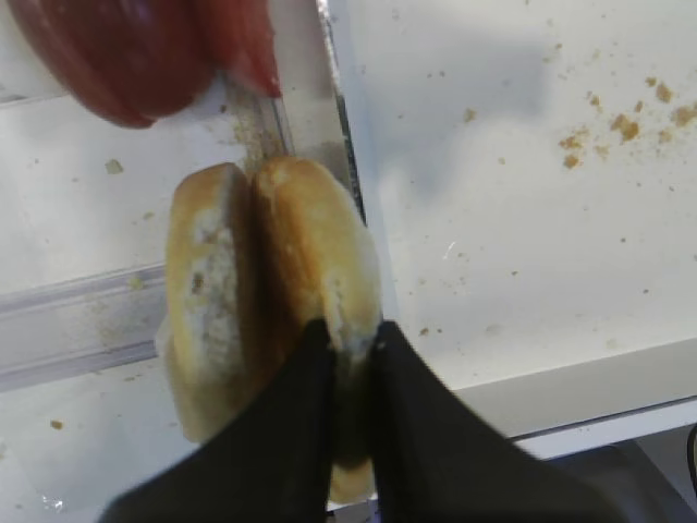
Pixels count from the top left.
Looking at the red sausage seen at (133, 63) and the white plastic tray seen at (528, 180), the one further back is the white plastic tray.
